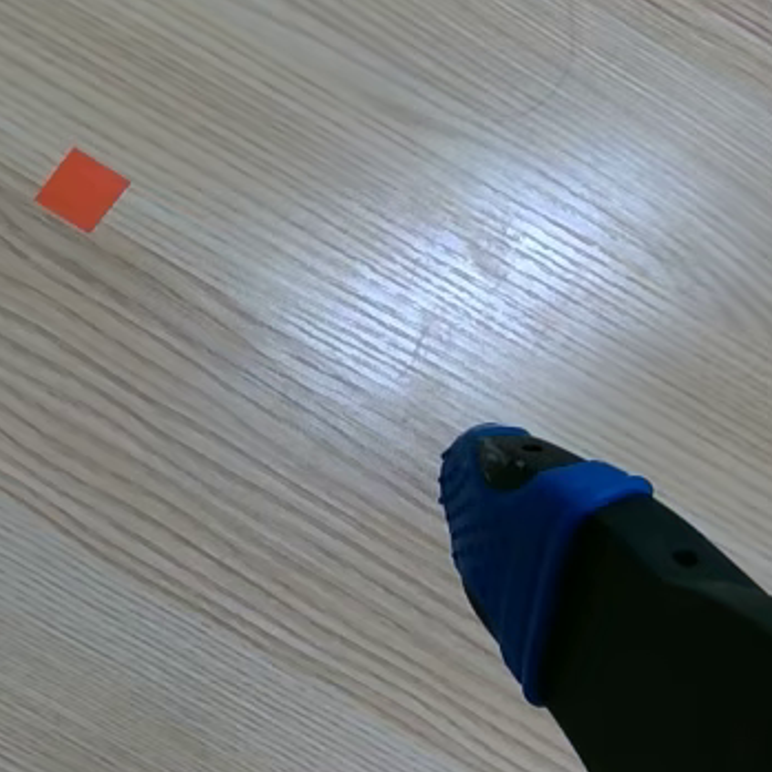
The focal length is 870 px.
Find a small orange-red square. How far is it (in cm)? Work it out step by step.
Pixel: (82, 191)
Endpoints: (53, 173), (110, 208)
Apparent size = sqrt((110 - 53)**2 + (208 - 173)**2) = 67 px
True size ~ 1.9 cm
Depth = focal length * true size / apparent size = 870 * 1.9 / 67 = 24.7 cm
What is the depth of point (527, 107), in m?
0.283
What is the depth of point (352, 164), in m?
0.271
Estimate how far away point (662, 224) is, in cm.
28.1
